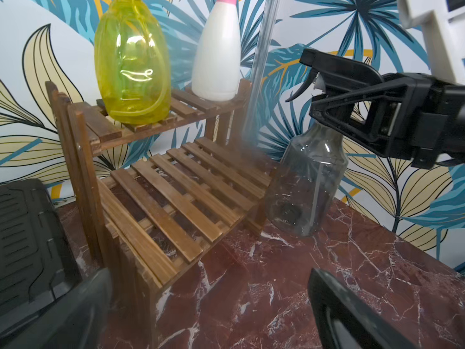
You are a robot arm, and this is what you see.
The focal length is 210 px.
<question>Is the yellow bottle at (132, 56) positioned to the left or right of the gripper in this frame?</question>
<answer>Left</answer>
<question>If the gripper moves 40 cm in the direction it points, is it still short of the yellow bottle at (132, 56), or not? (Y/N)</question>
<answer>N</answer>
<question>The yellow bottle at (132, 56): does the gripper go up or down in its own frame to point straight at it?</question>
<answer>Up</answer>
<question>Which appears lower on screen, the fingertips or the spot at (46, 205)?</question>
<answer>The fingertips</answer>
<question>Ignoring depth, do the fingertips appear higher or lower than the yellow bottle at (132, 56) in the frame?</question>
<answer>Lower</answer>
